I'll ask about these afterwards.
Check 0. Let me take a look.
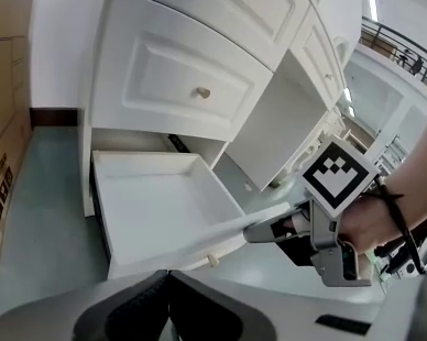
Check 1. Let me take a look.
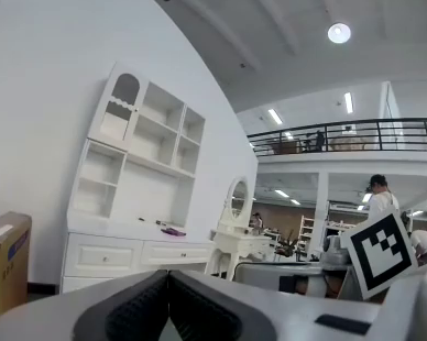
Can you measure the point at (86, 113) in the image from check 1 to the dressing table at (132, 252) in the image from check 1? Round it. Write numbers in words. One hundred eight centimetres
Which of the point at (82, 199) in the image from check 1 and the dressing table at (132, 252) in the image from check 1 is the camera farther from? The point at (82, 199) in the image from check 1
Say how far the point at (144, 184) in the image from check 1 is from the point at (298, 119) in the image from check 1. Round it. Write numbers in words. Five hundred eighty-nine centimetres
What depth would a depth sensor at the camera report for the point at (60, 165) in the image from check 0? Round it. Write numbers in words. Forty-five centimetres
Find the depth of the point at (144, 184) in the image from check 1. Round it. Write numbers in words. One hundred forty centimetres
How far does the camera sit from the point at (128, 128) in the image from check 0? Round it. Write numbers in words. Twenty-eight centimetres
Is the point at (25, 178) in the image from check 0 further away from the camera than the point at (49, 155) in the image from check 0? No
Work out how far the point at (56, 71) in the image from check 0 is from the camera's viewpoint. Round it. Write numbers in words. Forty-six centimetres
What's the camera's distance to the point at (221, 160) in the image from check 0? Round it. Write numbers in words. One hundred fourteen centimetres
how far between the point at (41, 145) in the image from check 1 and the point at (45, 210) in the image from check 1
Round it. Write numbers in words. Forty-seven centimetres
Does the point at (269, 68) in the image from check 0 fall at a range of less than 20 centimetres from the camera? No
